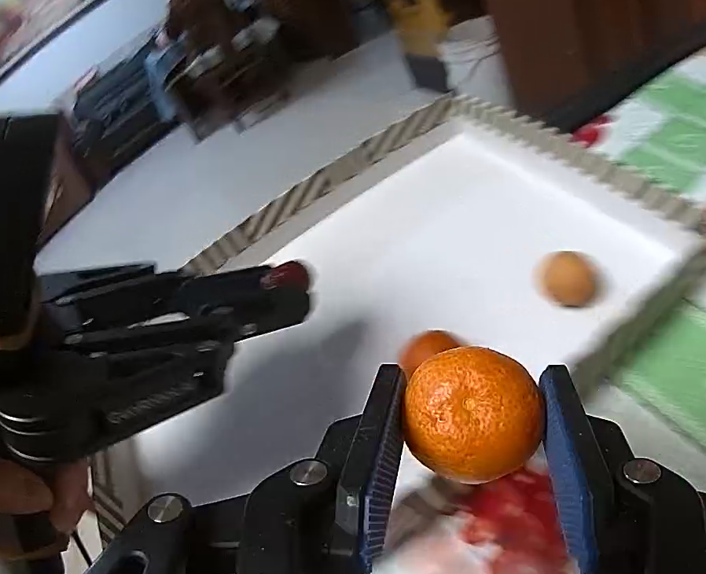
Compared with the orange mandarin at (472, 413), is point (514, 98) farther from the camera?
Yep

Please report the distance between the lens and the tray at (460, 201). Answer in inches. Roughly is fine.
The depth is 12 in.

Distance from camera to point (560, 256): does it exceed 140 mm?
Yep

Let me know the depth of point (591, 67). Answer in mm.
Point (591, 67) sits about 1265 mm away.

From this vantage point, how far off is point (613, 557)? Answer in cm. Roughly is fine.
I'd say 6 cm.

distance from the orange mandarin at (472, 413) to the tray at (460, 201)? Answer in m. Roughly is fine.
approx 0.22 m

